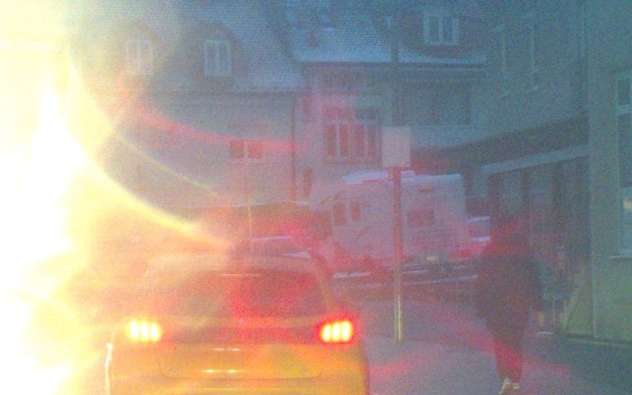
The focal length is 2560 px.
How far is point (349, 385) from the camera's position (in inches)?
626

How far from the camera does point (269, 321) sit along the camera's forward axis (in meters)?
15.9

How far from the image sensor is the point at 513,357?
24.2 metres

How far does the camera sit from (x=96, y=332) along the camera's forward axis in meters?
15.8

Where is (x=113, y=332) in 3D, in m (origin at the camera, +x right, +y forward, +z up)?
(-1.25, 15.86, -0.83)

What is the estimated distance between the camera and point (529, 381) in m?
24.1

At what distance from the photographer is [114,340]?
51.9ft

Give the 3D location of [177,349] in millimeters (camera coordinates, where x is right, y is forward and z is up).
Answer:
(-857, 15938, -940)

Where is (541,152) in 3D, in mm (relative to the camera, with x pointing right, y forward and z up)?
(4839, 55059, 963)

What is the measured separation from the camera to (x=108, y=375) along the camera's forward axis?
1597cm

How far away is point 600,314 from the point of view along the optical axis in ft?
123

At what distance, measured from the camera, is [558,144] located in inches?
2070
